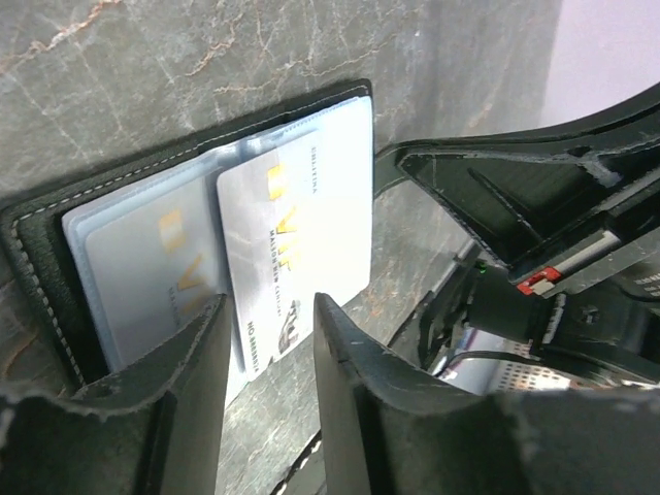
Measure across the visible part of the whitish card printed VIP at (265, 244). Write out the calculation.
Real span ≈ 8.6 cm
Endpoints: (259, 374), (270, 151)
Apparent span = √((270 − 259)² + (374 − 151)²) = 223 px
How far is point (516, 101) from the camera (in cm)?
43.2
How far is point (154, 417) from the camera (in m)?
0.062
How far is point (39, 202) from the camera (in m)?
0.101
